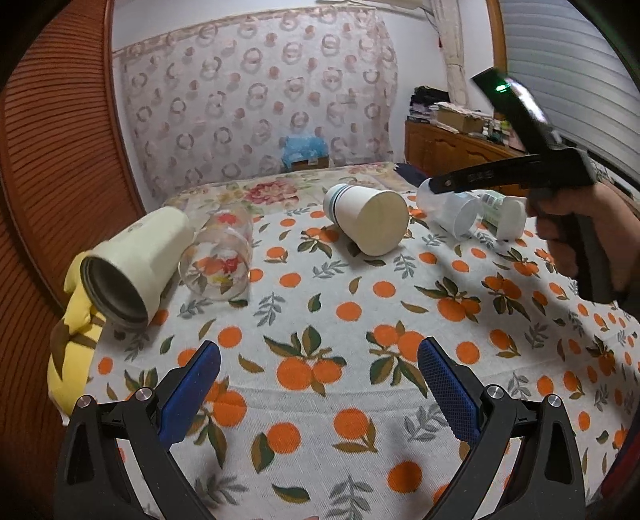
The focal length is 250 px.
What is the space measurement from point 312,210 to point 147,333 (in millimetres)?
267

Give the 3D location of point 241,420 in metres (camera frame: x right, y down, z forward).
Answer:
(-0.051, 0.097, 0.134)

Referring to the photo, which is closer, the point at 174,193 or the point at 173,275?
the point at 173,275

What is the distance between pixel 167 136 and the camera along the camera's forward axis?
1.506m

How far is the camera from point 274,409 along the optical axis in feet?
0.462

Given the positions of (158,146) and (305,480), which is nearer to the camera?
(305,480)

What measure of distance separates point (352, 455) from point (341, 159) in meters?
2.196

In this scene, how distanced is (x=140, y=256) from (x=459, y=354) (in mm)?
275

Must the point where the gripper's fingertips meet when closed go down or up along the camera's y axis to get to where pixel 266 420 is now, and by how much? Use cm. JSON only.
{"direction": "down", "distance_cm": 6.0}

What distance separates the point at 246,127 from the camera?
5.501 feet

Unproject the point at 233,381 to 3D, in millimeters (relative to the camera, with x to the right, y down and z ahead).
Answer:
(-62, 78, 157)

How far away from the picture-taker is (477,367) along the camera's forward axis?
0.481 ft

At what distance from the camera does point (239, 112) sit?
62.28 inches

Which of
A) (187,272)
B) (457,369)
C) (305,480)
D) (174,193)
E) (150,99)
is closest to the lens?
(457,369)

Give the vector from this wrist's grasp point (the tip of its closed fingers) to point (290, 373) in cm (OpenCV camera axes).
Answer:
(-2.0, 3.6, 3.1)

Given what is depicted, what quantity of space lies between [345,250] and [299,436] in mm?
193

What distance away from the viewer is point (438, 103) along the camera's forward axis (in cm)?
141.9

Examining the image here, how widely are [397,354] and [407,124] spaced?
238.2 centimetres

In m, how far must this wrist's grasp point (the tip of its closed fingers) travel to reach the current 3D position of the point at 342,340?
0.056

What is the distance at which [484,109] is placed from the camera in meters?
1.348

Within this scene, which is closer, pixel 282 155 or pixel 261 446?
pixel 261 446

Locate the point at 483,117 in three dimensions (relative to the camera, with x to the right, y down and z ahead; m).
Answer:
(1.224, -1.155, 1.257)

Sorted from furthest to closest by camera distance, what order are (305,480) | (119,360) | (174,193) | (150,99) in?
(174,193), (150,99), (119,360), (305,480)

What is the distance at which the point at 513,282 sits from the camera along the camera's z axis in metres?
0.208

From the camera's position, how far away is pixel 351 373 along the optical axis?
15.9 cm

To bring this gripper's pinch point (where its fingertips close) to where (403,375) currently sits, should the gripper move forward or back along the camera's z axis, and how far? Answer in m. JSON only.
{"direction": "forward", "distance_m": 0.022}

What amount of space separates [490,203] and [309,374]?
320 millimetres
